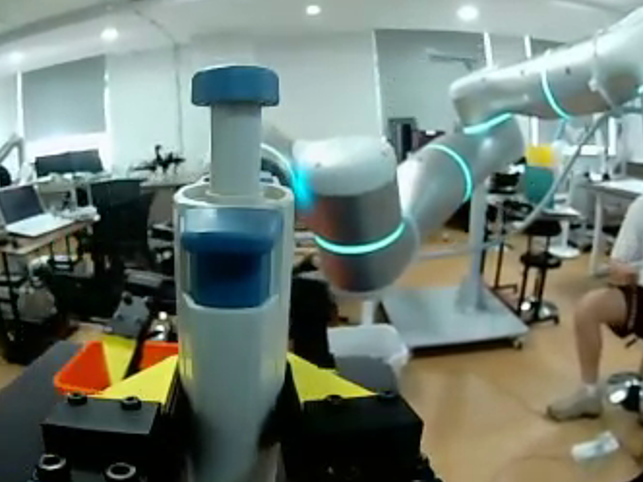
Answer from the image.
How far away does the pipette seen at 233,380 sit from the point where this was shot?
0.09m
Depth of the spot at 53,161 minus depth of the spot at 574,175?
1.31m
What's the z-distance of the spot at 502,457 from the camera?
1.35m
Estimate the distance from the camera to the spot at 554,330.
2.30m
